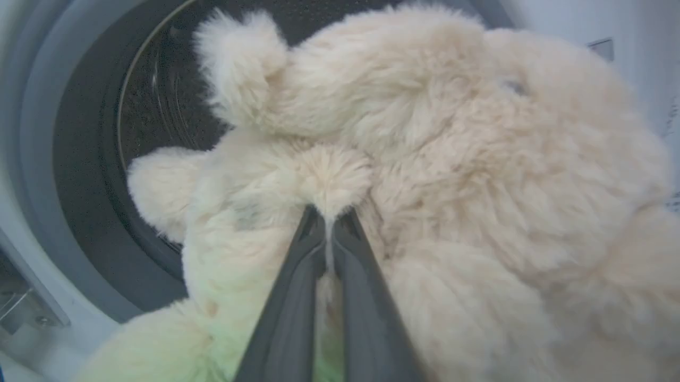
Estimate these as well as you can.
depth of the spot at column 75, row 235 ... 0.165m
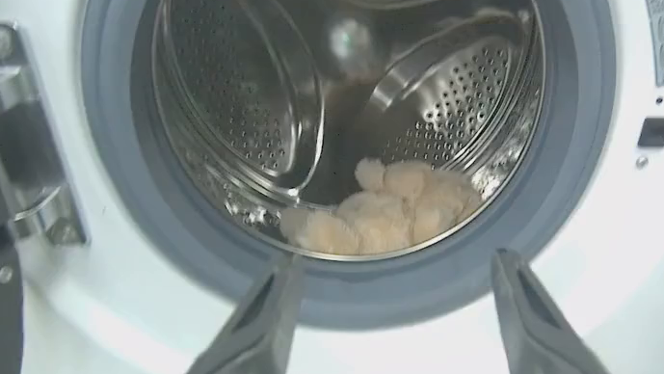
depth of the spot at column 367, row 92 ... 0.684m
